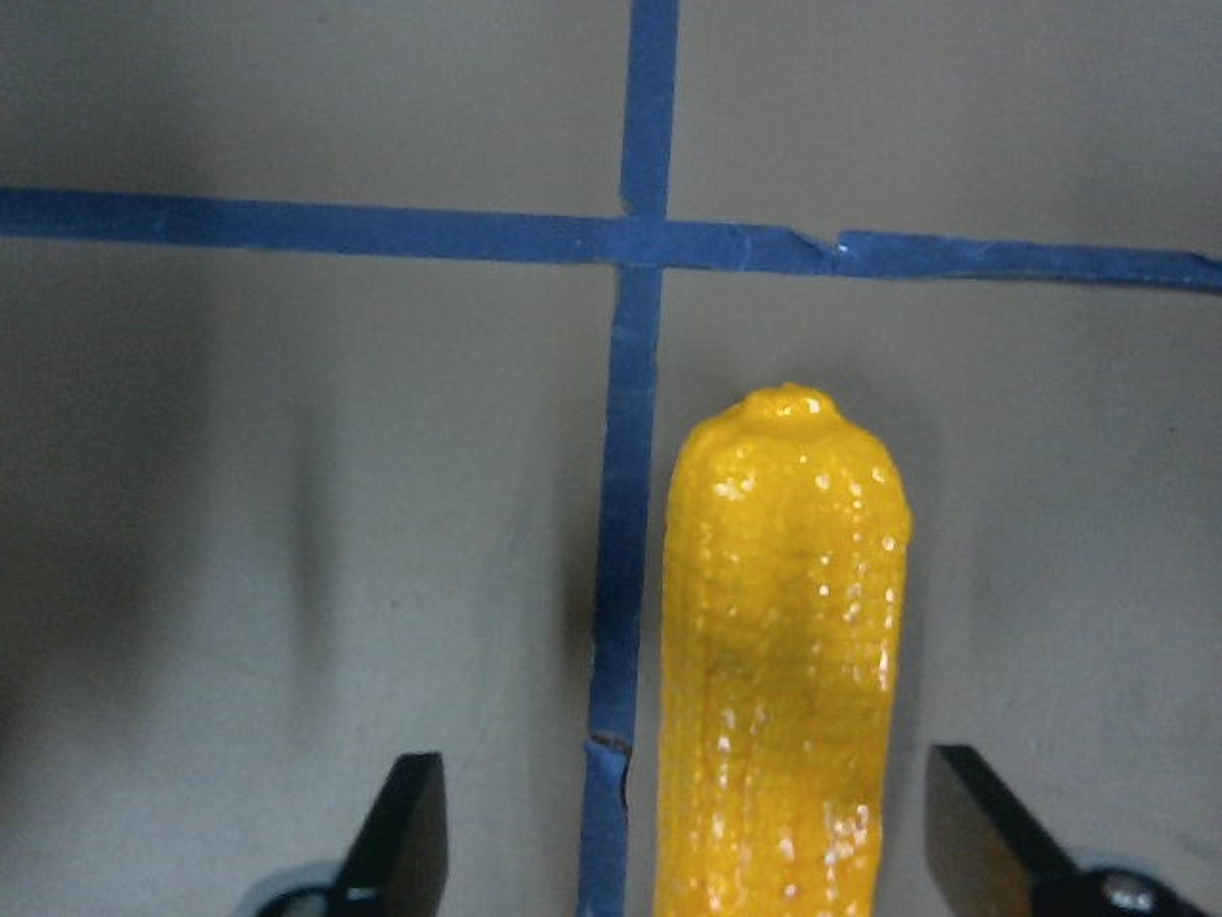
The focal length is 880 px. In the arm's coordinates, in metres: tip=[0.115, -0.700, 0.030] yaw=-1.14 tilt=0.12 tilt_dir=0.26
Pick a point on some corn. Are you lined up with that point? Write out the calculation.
Corn: at (783, 650)
Going straight down, the gripper lands at: (682, 784)
Gap right in the picture ~ 0.017 m
Gap up in the picture ~ 0.026 m
Picture right, in the arm's axes = (cos(yaw), sin(yaw)) = (cos(-1.14), sin(-1.14)) = (0.418, -0.909)
Picture up, in the arm's axes = (-sin(yaw), cos(yaw)) = (0.909, 0.418)
Move = gap right * picture right + gap up * picture up = 0.017 * (0.418, -0.909) + 0.026 * (0.909, 0.418) = (0.031, -0.005) m
Target = tip + move = (0.115, -0.700) + (0.031, -0.005) = (0.146, -0.705) m
Distance to move = sqrt(0.031**2 + (-0.005)**2) = 0.031 m
Lined up (within 0.02 m)? 0.031 >= 0.02, so no
